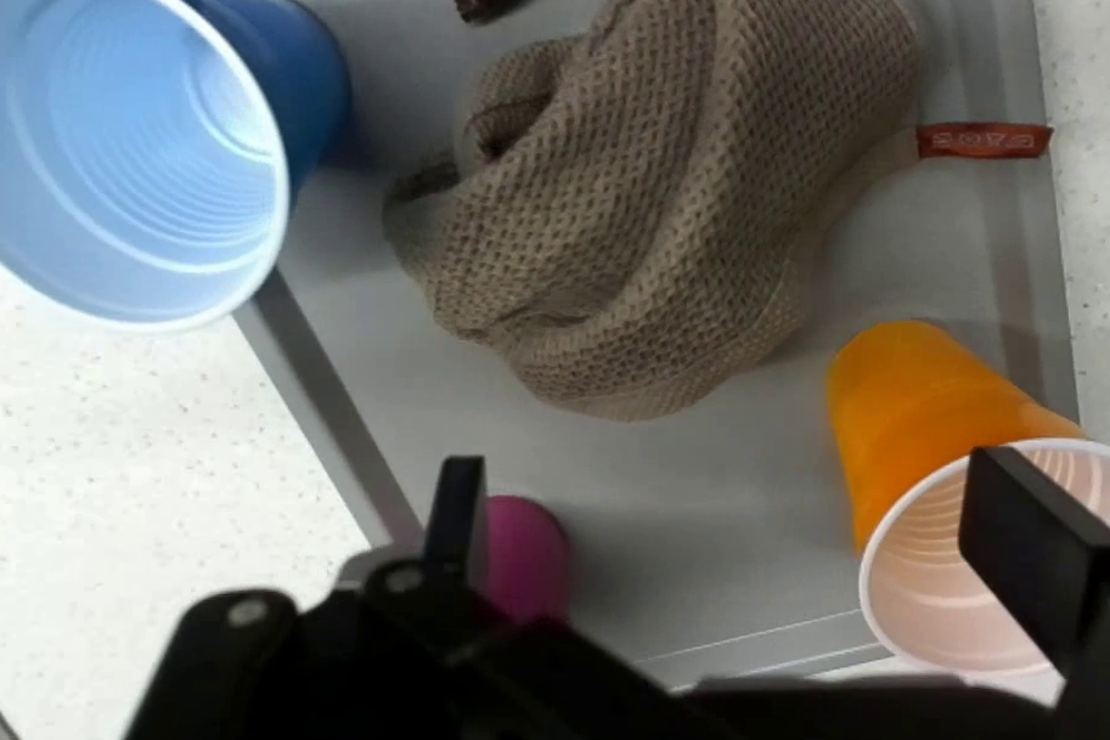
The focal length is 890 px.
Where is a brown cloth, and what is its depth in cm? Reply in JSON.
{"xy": [677, 137], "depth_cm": 25.5}
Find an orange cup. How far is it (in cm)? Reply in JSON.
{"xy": [920, 405], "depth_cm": 28.9}
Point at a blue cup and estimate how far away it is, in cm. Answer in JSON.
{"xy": [137, 97], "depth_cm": 28.9}
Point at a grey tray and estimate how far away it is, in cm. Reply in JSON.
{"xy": [693, 496], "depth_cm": 40.5}
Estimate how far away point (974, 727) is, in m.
0.087
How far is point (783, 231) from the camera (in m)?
0.281
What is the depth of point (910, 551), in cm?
29.8
